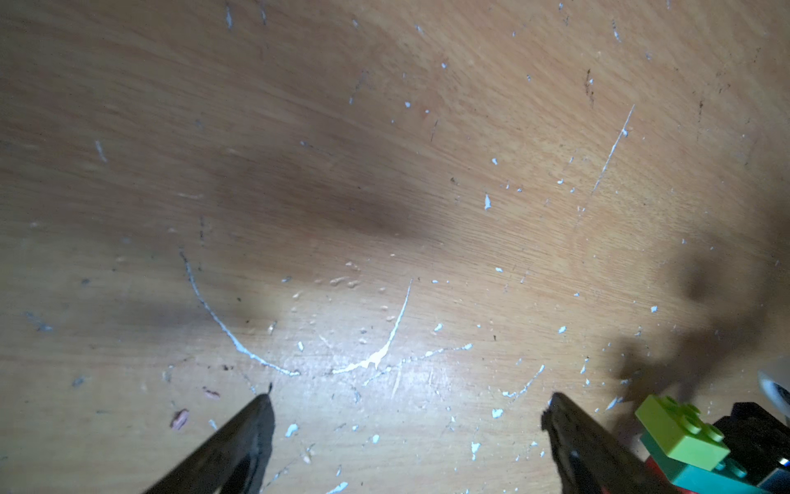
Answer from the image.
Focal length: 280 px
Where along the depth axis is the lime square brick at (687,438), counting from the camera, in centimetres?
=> roughly 18.9 cm
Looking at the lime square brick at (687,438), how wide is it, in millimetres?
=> roughly 37 mm
